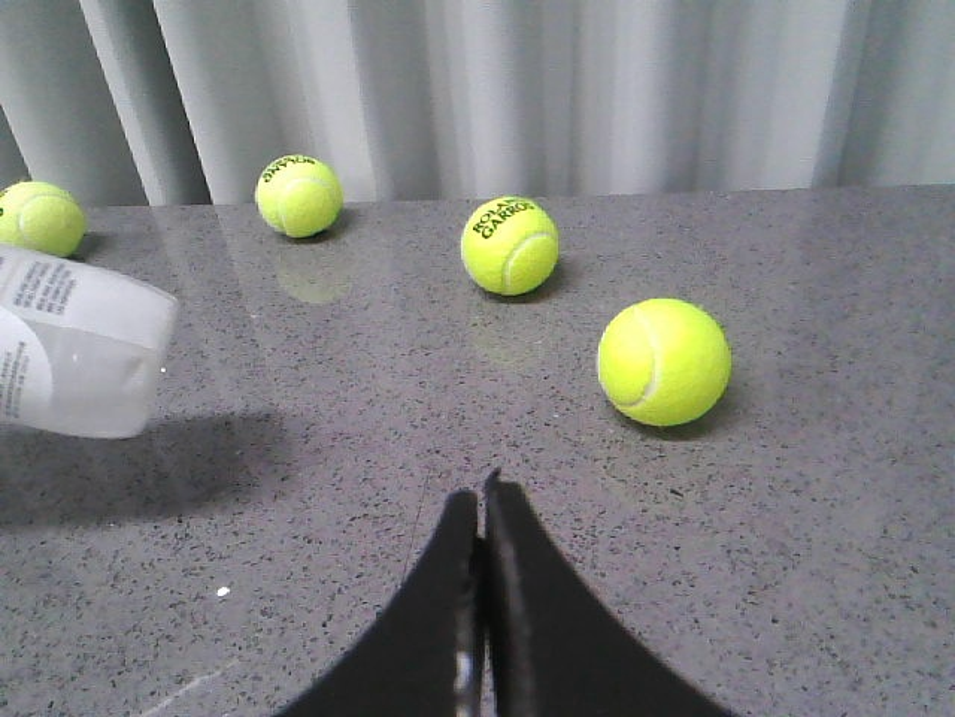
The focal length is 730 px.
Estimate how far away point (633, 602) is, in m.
0.306
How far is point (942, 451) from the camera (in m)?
0.362
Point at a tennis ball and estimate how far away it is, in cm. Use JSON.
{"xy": [664, 362], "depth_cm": 35.8}
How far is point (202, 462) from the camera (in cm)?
39.8
